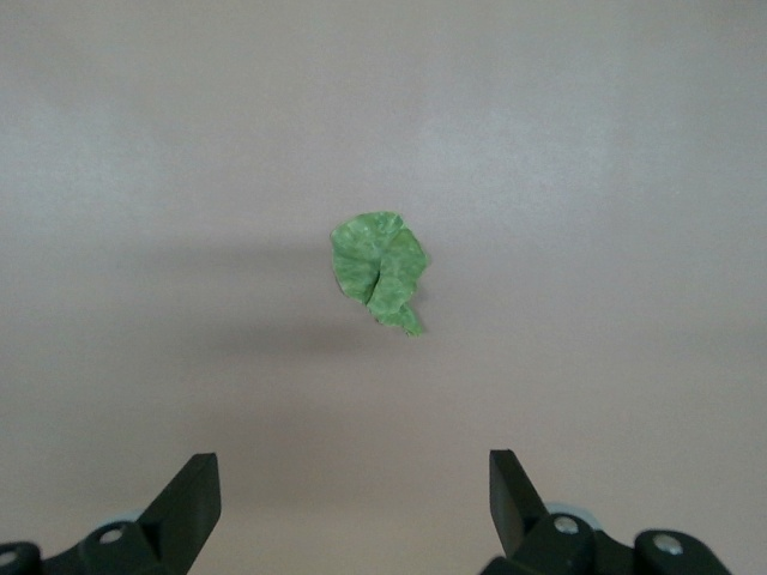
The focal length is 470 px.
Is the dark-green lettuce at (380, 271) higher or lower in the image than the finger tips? higher
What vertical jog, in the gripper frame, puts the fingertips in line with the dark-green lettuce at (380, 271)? 39 millimetres up
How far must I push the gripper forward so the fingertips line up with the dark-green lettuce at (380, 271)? ~354 millimetres
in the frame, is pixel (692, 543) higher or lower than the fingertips lower
